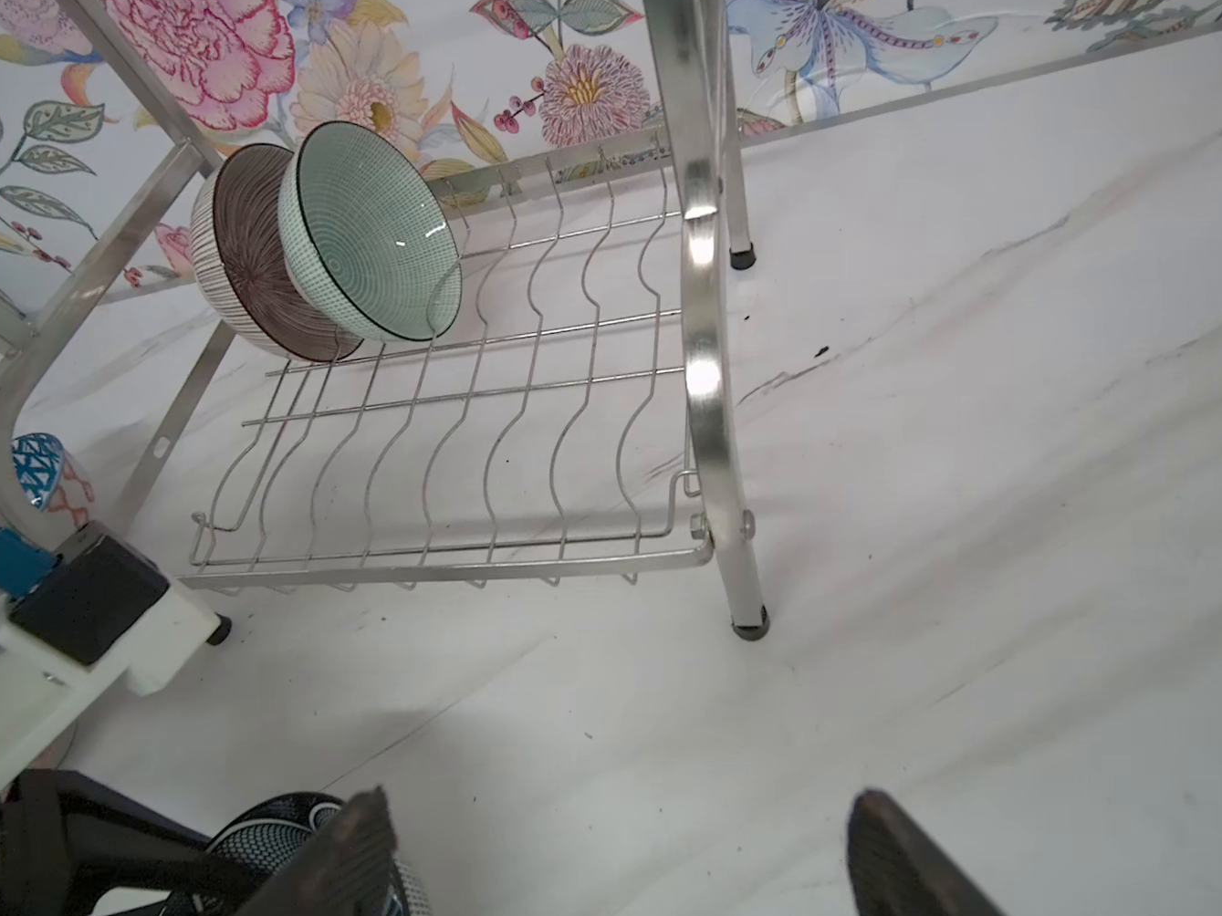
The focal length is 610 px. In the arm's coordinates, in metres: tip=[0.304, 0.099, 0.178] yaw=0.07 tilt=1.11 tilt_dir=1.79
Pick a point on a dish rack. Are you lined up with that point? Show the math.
Dish rack: at (705, 376)
Spot straight below the gripper: (733, 891)
Error right in the image ≈ 0.023 m (as if seen from straight overhead; perspective puts the point's pixel left of the landing spot)
Error up in the image ≈ 0.109 m
Image right, in the arm's axes = (cos(yaw), sin(yaw)) = (cos(0.07), sin(0.07)) = (0.998, 0.070)
Image up, in the arm's axes = (-sin(yaw), cos(yaw)) = (-0.070, 0.998)
Move = error right × image right + error up × image up = 0.023 × (0.998, 0.070) + 0.109 × (-0.070, 0.998) = (0.015, 0.110) m
Target = tip + move = (0.304, 0.099) + (0.015, 0.110) = (0.319, 0.209) m
Length of the move = √(0.015² + 0.110²) = 0.111 m
Lined up (within 0.02 m)? 0.111 ≥ 0.02, so no
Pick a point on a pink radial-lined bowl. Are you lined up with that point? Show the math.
Pink radial-lined bowl: at (243, 253)
Spot straight below the gripper: (733, 891)
Error right in the image ≈ -0.207 m
Error up in the image ≈ 0.265 m
Image right, in the arm's axes = (cos(yaw), sin(yaw)) = (cos(0.07), sin(0.07)) = (0.998, 0.070)
Image up, in the arm's axes = (-sin(yaw), cos(yaw)) = (-0.070, 0.998)
Move = error right × image right + error up × image up = -0.207 × (0.998, 0.070) + 0.265 × (-0.070, 0.998) = (-0.225, 0.250) m
Target = tip + move = (0.304, 0.099) + (-0.225, 0.250) = (0.079, 0.349) m
Length of the move = √((-0.225)² + 0.250²) = 0.336 m
Lined up (within 0.02 m)? 0.336 ≥ 0.02, so no
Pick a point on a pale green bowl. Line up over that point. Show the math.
Pale green bowl: at (370, 233)
Spot straight below the gripper: (733, 891)
Error right in the image ≈ -0.168 m
Error up in the image ≈ 0.319 m
Image right, in the arm's axes = (cos(yaw), sin(yaw)) = (cos(0.07), sin(0.07)) = (0.998, 0.070)
Image up, in the arm's axes = (-sin(yaw), cos(yaw)) = (-0.070, 0.998)
Move = error right × image right + error up × image up = -0.168 × (0.998, 0.070) + 0.319 × (-0.070, 0.998) = (-0.190, 0.307) m
Target = tip + move = (0.304, 0.099) + (-0.190, 0.307) = (0.114, 0.406) m
Length of the move = √((-0.190)² + 0.307²) = 0.361 m
Already lined up (within 0.02 m)? 0.361 ≥ 0.02, so no
